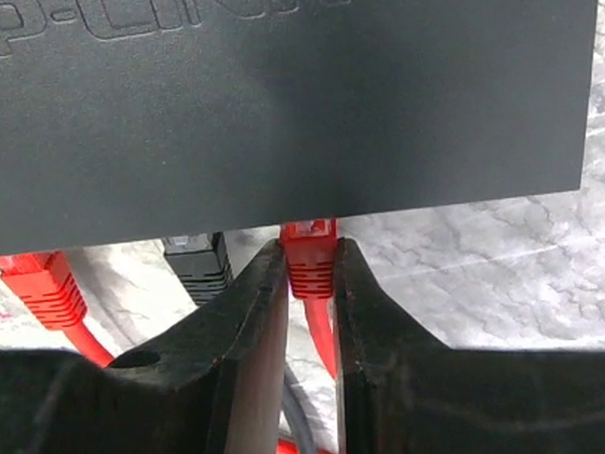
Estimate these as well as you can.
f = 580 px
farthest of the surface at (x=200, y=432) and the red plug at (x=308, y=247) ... The red plug at (x=308, y=247).
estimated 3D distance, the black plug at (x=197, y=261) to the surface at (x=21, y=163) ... 5 cm.
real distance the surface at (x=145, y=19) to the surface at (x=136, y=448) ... 7 cm.
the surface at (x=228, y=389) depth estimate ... 7 cm.
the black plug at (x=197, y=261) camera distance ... 14 cm.
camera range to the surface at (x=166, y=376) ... 7 cm.
